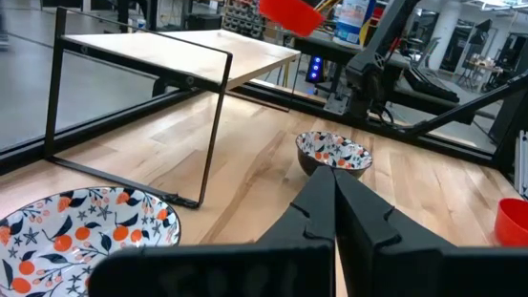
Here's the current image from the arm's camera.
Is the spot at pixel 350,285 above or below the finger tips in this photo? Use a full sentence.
The spot at pixel 350,285 appears below the finger tips in the photo.
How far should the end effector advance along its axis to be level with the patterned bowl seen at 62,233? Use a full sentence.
The gripper's remaining advance to be level with the patterned bowl seen at 62,233 is 13.8 centimetres.
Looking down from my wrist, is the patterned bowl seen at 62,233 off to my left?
Yep
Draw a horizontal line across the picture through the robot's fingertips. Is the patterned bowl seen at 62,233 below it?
Yep.
